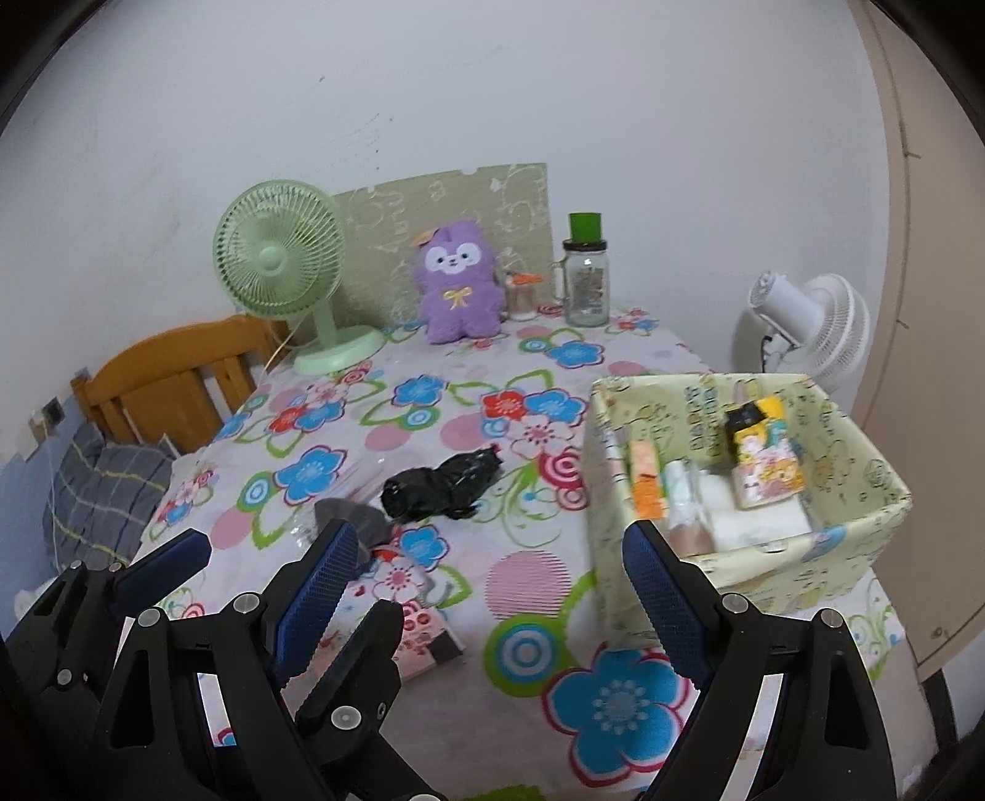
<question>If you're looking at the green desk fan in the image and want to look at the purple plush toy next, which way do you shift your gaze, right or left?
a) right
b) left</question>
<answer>a</answer>
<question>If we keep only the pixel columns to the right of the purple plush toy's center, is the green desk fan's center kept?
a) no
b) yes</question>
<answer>a</answer>
